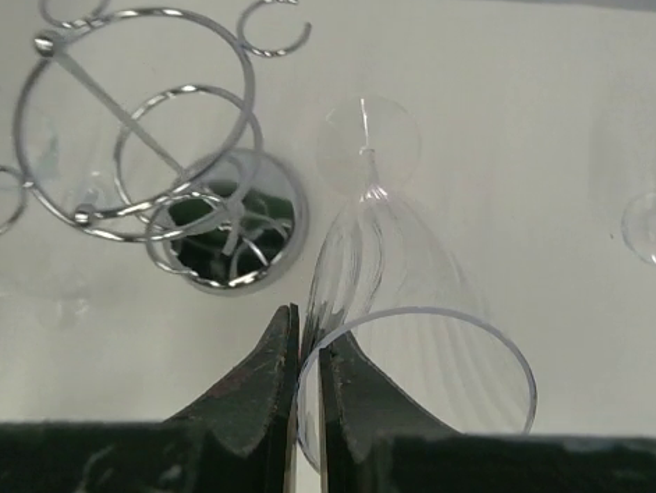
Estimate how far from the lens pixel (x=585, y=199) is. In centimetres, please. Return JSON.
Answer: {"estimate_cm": 50.2}
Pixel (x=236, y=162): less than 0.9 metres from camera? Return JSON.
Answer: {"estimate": true}
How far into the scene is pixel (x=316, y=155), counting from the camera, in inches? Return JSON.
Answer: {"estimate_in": 21.7}
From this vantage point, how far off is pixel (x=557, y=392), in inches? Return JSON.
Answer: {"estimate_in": 18.1}
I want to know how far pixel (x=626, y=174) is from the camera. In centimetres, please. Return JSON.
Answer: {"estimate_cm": 50.4}
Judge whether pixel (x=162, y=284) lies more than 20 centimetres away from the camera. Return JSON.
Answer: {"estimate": true}
